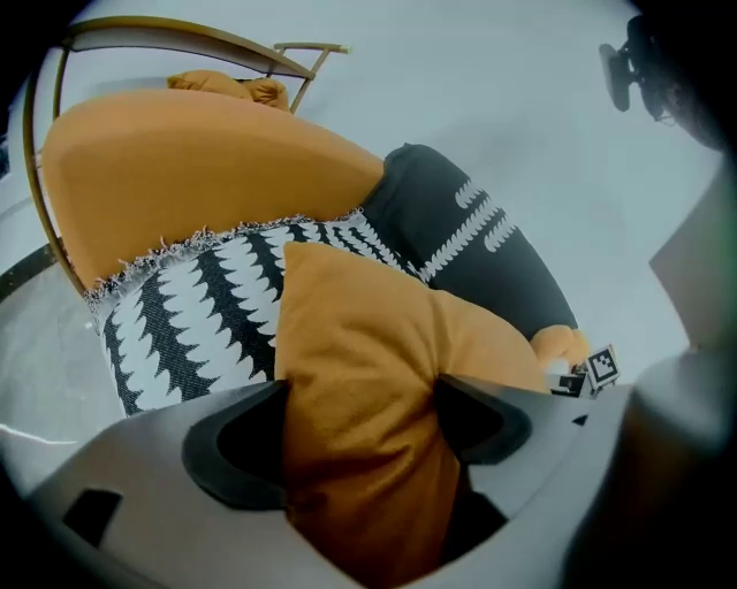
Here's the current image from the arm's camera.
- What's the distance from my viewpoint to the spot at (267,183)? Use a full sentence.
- The estimated depth of the spot at (267,183) from the camera is 7.8 inches.
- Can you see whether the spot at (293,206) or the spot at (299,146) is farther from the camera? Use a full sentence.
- Of the two, the spot at (293,206) and the spot at (299,146), the farther is the spot at (293,206).
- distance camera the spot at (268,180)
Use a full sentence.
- Judging by eye, the spot at (268,180) is 7.7 inches from the camera.
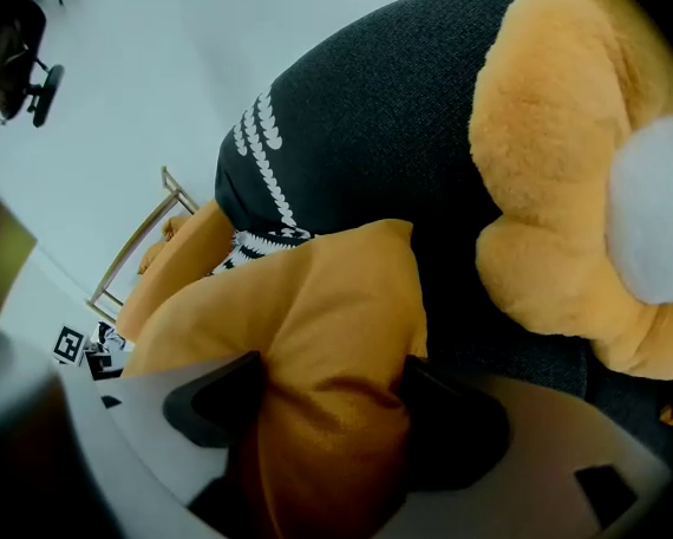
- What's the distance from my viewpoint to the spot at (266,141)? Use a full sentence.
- The estimated depth of the spot at (266,141) from the camera is 10.0 inches.
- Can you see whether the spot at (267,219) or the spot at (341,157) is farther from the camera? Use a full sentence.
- Of the two, the spot at (267,219) and the spot at (341,157), the farther is the spot at (267,219).
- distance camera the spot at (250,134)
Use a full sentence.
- Judging by eye, the spot at (250,134) is 10.4 inches from the camera.
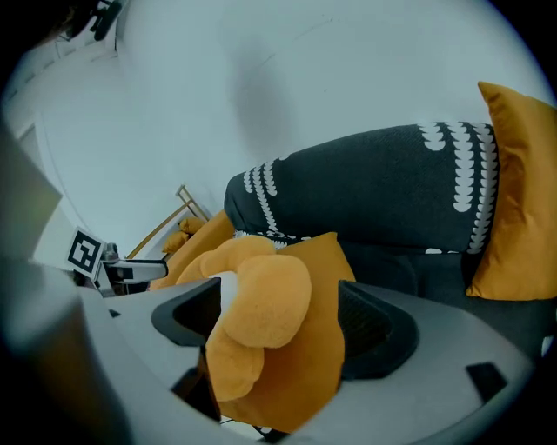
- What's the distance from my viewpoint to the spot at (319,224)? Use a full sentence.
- The estimated depth of the spot at (319,224) from the camera is 15.3 inches.
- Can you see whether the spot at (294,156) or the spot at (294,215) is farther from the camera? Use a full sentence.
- Of the two, the spot at (294,156) and the spot at (294,215), the farther is the spot at (294,215).
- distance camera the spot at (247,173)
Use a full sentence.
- Judging by eye, the spot at (247,173) is 20.0 inches from the camera.
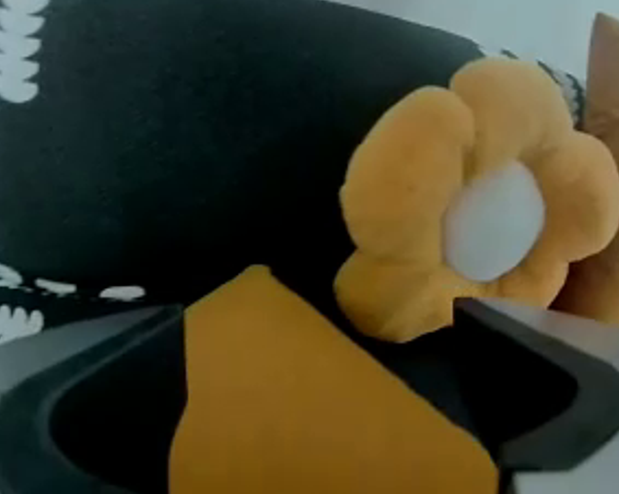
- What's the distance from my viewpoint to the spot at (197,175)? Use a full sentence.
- The estimated depth of the spot at (197,175) from the camera is 10.1 inches.
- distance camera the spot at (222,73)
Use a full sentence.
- Judging by eye, the spot at (222,73) is 8.8 inches from the camera.
